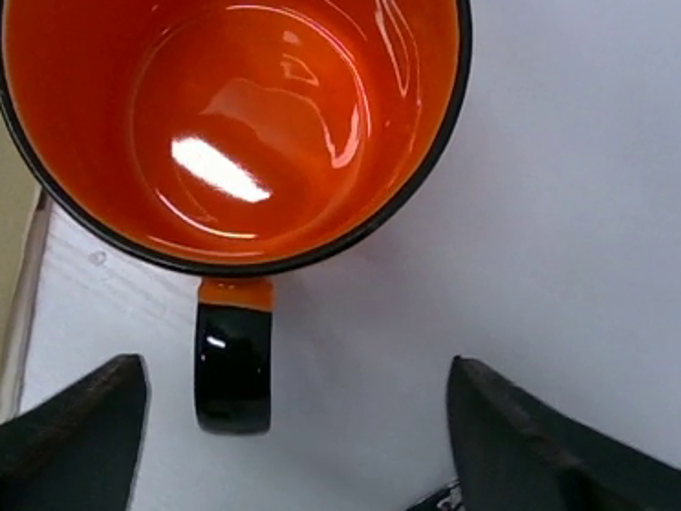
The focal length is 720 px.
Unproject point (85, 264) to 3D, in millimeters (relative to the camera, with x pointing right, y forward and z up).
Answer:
(-74, 204, -3)

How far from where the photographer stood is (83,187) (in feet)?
0.460

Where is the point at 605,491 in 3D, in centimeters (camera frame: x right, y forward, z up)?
(2.8, 7.8, -2.5)

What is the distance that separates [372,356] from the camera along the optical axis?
212 mm

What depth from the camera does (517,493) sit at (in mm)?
100

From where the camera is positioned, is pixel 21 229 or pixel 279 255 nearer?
pixel 279 255

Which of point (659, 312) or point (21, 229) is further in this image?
point (659, 312)

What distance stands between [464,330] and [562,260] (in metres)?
0.036

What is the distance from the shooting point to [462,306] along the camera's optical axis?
21.5 cm

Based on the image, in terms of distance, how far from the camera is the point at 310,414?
0.209m

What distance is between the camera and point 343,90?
0.195 m

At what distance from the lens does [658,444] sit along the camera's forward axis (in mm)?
220

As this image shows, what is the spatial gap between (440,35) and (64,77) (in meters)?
0.078

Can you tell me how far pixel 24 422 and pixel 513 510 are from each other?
7.0 centimetres

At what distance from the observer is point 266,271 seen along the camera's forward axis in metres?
0.128

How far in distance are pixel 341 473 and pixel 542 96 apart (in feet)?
0.416

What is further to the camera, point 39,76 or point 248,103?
point 248,103

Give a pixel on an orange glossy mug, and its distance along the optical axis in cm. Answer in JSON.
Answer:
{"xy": [235, 52], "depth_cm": 19.3}
